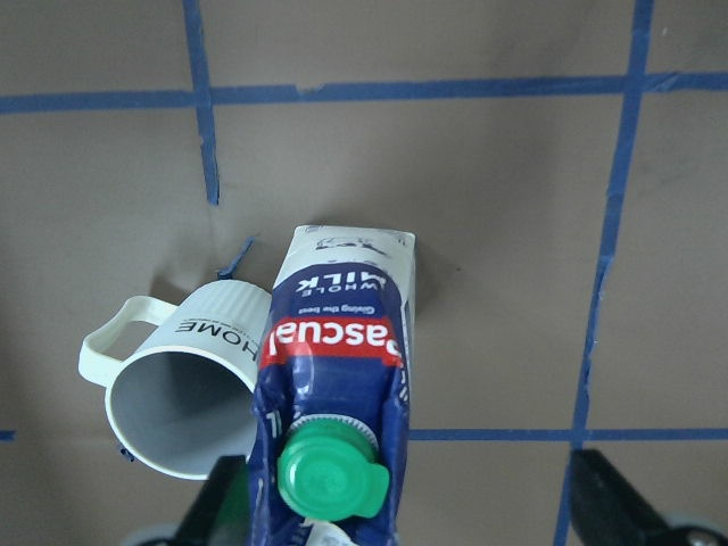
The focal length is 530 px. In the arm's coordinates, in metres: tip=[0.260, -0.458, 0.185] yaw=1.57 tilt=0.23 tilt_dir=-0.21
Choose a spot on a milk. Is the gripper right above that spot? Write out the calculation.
Milk: at (339, 342)
Spot straight below the gripper: (405, 448)
Gap right in the picture ≈ -0.021 m
Gap up in the picture ≈ 0.030 m
Picture right, in the arm's axes = (cos(yaw), sin(yaw)) = (cos(1.57), sin(1.57)) = (0.001, 1.000)
Picture up, in the arm's axes = (-sin(yaw), cos(yaw)) = (-1.000, 0.001)
Move = gap right × picture right + gap up × picture up = -0.021 × (0.001, 1.000) + 0.030 × (-1.000, 0.001) = (-0.030, -0.021) m
Target = tip + move = (0.260, -0.458) + (-0.030, -0.021) = (0.230, -0.479) m
Length of the move = √((-0.030)² + (-0.021)²) = 0.037 m
Lined up (within 0.02 m)? 0.037 ≥ 0.02, so no
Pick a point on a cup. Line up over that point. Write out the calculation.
Cup: at (183, 398)
Spot straight below the gripper: (405, 448)
Gap right in the picture ≈ -0.135 m
Gap up in the picture ≈ -0.068 m, ignoring height (the point only appears above the landing spot because of the viewpoint)
Picture right, in the arm's axes = (cos(yaw), sin(yaw)) = (cos(1.57), sin(1.57)) = (0.001, 1.000)
Picture up, in the arm's axes = (-sin(yaw), cos(yaw)) = (-1.000, 0.001)
Move = gap right × picture right + gap up × picture up = -0.135 × (0.001, 1.000) + (-0.068) × (-1.000, 0.001) = (0.068, -0.135) m
Target = tip + move = (0.260, -0.458) + (0.068, -0.135) = (0.328, -0.593) m
Length of the move = √(0.068² + (-0.135)²) = 0.151 m
Lined up already (within 0.02 m)? 0.151 ≥ 0.02, so no
